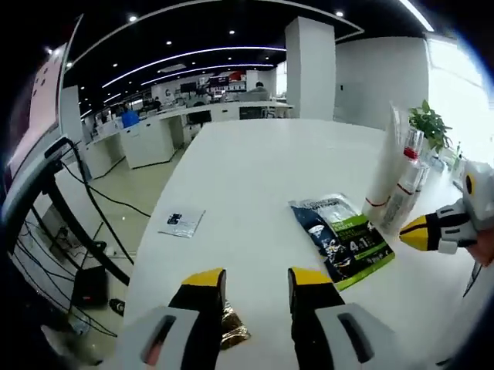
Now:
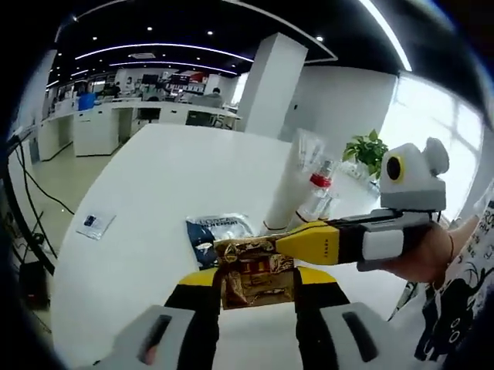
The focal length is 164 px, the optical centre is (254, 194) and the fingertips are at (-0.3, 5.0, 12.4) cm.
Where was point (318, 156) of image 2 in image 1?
[407, 128]
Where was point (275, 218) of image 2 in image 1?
[378, 193]
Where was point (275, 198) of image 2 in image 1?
[378, 173]
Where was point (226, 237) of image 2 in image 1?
[334, 217]
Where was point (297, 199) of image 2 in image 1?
[397, 172]
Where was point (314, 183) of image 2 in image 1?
[407, 156]
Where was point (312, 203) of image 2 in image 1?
[411, 175]
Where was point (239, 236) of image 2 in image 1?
[345, 216]
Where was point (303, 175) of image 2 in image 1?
[400, 147]
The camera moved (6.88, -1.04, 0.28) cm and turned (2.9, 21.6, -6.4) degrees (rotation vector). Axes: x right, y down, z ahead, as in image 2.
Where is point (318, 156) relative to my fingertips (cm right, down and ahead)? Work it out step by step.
Match in image 1: (407, 128)
Lens distortion: too large to triangulate
Estimated depth ≈ 20.9 cm
Right of the camera ≈ 8.8 cm
Down from the camera ≈ -5.3 cm
From the fingertips = (right, down, depth) - fingertips = (8.8, -5.3, 20.9) - (-0.3, 5.0, 12.4) = (9.1, -10.3, 8.5) cm
Would the fingertips close on that exact spot? no
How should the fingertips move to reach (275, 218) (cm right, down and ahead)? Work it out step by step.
Match in image 1: (378, 193)
Lens distortion: too large to triangulate
Estimated depth ≈ 24.1 cm
Right of the camera = (x - centre x) × depth / focal length = (275 - 254) × 24.1 / 164 = 3.1 cm
Down from the camera = (y - centre y) × depth / focal length = (218 - 194) × 24.1 / 164 = 3.5 cm
From the fingertips = (right, down, depth) - fingertips = (3.1, 3.5, 24.1) - (-0.3, 5.0, 12.4) = (3.4, -1.5, 11.7) cm
Would the fingertips close on that exact spot? no
